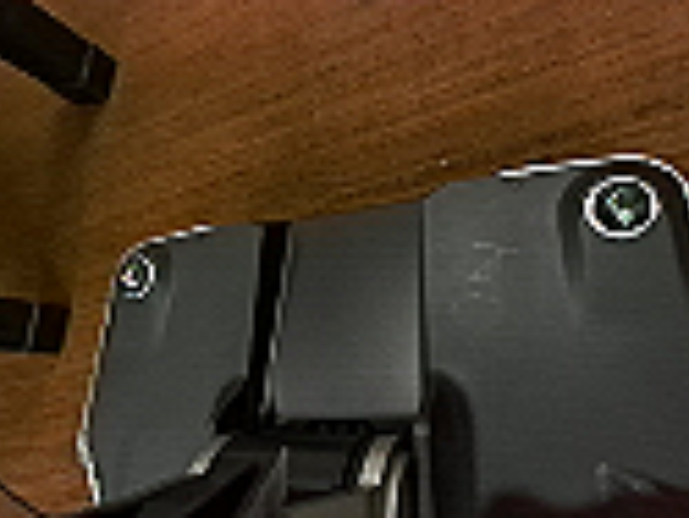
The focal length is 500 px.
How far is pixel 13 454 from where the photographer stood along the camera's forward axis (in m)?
0.985

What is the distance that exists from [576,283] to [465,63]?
0.460m

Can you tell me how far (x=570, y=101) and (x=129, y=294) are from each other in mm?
633

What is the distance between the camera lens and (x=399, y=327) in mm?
498

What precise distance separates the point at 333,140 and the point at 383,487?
1.952 ft

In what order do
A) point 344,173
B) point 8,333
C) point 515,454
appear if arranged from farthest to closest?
point 8,333, point 344,173, point 515,454

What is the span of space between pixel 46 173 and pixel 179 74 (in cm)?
37.2

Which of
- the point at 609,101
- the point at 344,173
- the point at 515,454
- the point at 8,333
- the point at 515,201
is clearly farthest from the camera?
the point at 8,333

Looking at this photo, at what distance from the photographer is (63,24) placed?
101.1cm

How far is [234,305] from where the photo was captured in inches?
21.93

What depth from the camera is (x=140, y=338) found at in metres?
0.603

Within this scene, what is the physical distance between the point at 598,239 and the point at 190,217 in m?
0.661

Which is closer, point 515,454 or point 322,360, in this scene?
point 515,454

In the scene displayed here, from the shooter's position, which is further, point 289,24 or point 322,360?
point 289,24

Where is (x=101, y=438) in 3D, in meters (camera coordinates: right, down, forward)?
(-0.277, 0.206, 0.586)

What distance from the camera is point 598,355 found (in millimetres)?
392

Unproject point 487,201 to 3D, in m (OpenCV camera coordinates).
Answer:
(0.136, -0.055, 0.466)

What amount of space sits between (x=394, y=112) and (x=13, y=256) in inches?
33.33

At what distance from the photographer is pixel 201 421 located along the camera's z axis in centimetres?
52.4

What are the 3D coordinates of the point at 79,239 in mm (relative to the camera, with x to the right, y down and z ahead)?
(-521, -38, 1011)

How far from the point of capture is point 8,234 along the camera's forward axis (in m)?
1.088

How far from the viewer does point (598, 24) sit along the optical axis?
674 millimetres

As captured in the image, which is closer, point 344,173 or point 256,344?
point 256,344
